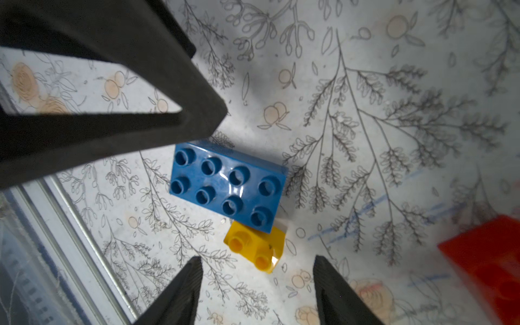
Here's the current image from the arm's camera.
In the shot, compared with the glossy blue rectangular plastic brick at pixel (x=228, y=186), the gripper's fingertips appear lower.
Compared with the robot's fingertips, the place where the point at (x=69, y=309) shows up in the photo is lower.
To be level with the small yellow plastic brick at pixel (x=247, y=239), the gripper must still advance 10 mm.
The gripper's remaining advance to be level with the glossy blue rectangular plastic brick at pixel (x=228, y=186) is 20 mm.
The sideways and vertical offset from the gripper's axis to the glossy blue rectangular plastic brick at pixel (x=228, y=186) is 16 mm left and 33 mm up.
